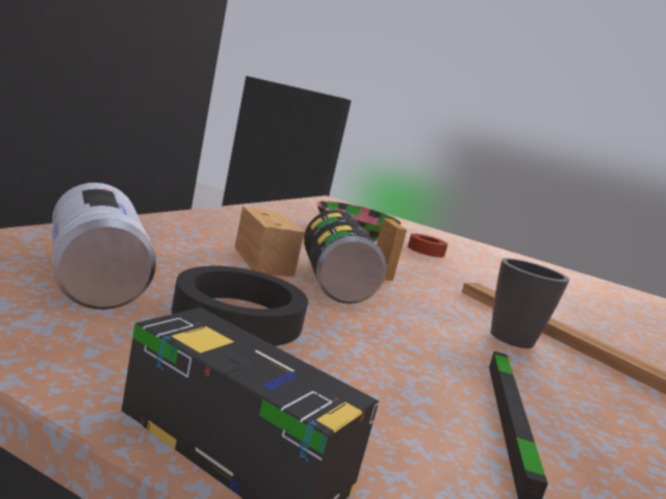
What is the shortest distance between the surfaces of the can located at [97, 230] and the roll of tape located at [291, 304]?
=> 17 mm
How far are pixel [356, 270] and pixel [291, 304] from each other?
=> 107 mm
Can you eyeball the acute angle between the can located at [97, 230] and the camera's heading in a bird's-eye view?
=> 29°
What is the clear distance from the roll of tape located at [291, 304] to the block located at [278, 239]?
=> 66 mm
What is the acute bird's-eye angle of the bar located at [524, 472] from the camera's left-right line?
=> 79°
